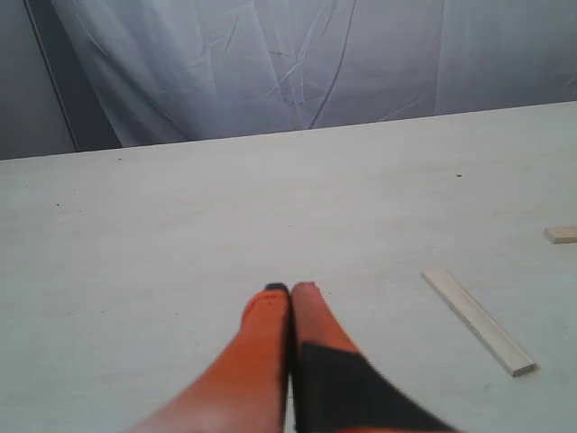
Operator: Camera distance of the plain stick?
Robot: 344 mm
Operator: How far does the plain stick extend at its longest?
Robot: 112 mm
